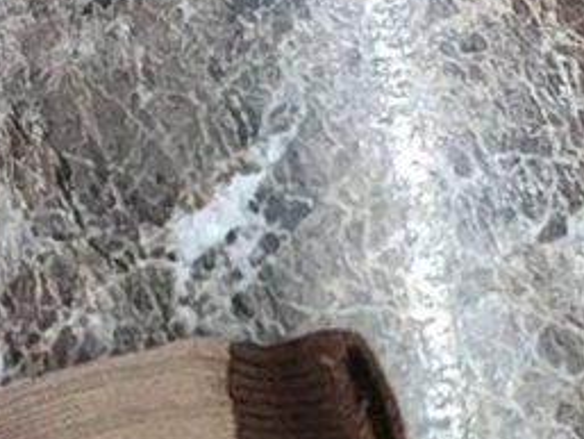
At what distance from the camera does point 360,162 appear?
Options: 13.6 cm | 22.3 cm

13.6 cm

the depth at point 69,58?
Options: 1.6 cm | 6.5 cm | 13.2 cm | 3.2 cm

13.2 cm

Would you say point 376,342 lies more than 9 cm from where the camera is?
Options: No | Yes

Yes

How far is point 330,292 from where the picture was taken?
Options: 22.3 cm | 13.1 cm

13.1 cm

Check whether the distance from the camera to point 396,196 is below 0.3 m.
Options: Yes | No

Yes

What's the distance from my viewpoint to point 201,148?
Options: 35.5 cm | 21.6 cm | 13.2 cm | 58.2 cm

13.2 cm

